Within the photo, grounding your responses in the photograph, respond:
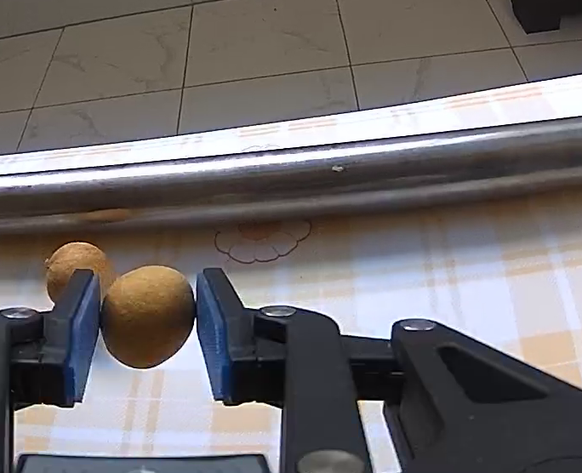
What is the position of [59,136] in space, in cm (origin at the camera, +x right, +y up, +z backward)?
(-40.8, 17.4, -106.4)

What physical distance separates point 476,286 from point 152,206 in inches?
5.01

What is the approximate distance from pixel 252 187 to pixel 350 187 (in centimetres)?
3.8

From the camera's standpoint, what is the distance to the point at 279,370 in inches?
3.87

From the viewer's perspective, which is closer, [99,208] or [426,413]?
[426,413]

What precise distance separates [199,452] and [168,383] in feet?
0.095

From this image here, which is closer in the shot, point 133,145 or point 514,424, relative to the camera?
point 514,424

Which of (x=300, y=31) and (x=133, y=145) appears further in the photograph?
(x=300, y=31)

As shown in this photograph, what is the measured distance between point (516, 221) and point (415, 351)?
16.6 cm

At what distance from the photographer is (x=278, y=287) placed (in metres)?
0.235

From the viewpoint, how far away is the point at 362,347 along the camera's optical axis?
0.319ft

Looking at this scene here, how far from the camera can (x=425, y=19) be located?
112.6 cm

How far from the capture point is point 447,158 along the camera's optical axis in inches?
9.29

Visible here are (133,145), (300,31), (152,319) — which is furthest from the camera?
(300,31)

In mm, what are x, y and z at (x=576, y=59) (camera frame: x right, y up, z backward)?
(516, 280, -1010)

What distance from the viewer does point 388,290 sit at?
22.9 centimetres

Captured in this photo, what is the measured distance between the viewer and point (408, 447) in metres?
0.084

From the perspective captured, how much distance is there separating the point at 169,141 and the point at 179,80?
2.763 feet

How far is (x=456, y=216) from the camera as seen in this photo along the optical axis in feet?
0.802

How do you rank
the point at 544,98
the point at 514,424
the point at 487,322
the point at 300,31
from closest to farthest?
the point at 514,424, the point at 487,322, the point at 544,98, the point at 300,31

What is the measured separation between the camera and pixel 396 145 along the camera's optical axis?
238mm

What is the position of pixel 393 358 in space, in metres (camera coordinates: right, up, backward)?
(0.016, -0.018, -0.094)
